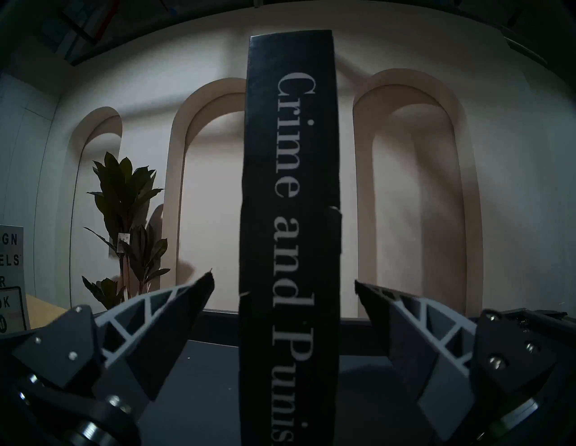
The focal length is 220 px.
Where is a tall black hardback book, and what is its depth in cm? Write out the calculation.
Pixel: (291, 219)
Edges: (240, 237), (340, 239)
Size in the image = √((340 − 240)² + (239 − 237)²) = 100 px
Actual size ≈ 4.1 cm
Depth = focal length × actual size ÷ size in the image = 220 × 4.1 ÷ 100 = 9.0 cm
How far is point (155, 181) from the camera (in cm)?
149.7
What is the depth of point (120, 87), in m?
1.66
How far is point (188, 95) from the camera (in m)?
1.53
